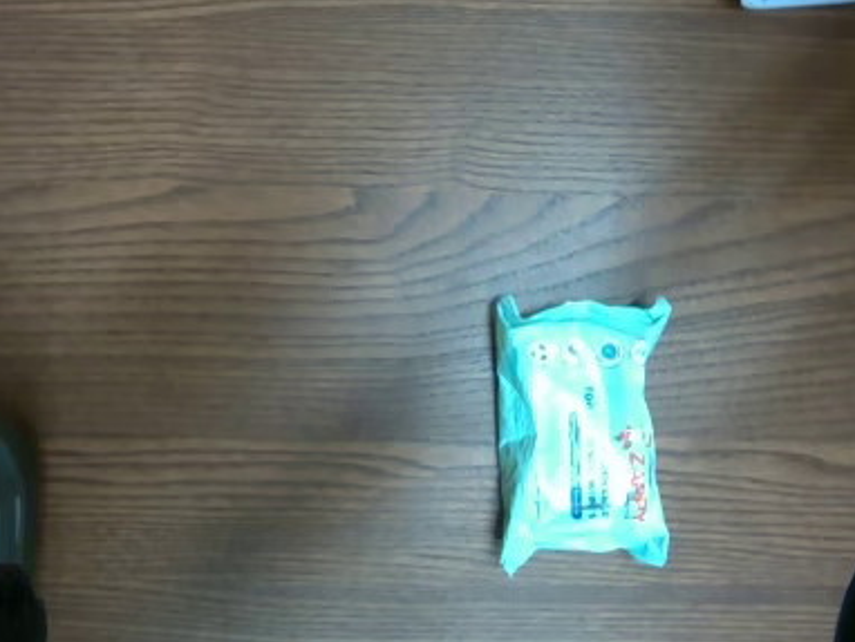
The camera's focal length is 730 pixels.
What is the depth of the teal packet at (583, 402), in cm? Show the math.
Physical span ≈ 11.4 cm
Edges: (583, 303), (583, 549)
Apparent span = 549 - 303 = 246 px
Depth = focal length × physical span / apparent span = 730 × 11.4 / 246 = 33.8 cm
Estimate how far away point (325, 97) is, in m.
0.350
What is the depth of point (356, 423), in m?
0.354
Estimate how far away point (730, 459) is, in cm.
35.9
